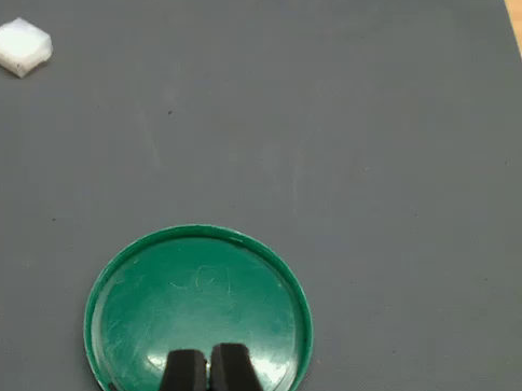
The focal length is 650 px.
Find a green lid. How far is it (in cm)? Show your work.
Location: (192, 287)
Opposite edges: (84, 333), (307, 308)
Apparent size = sqrt((307 - 84)**2 + (333 - 308)**2) = 224 px
Actual size ~ 8.8 cm
Distance from the camera = focal length * actual size / apparent size = 650 * 8.8 / 224 = 25.5 cm
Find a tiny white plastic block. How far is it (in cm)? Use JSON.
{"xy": [19, 45], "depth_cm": 33.2}
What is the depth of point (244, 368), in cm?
15.5
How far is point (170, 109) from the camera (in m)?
0.321
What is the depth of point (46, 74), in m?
0.335
